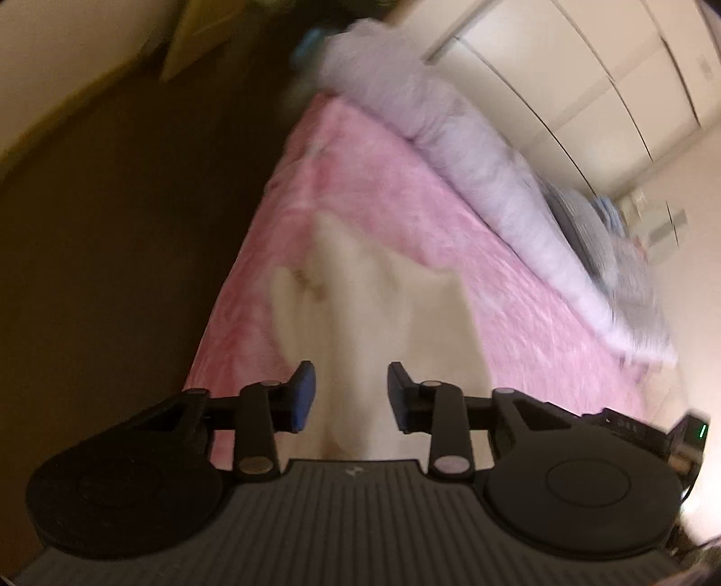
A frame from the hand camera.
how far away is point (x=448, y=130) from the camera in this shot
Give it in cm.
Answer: roughly 56.9 centimeters
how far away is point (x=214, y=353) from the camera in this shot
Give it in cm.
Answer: roughly 24.5 centimeters
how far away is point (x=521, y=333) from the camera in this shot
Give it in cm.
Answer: roughly 53.5 centimeters
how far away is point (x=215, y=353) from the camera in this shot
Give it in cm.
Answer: roughly 24.5 centimeters
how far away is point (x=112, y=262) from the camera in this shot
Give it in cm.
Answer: roughly 67.3 centimeters
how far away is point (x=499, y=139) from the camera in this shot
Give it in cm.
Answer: roughly 62.2 centimeters
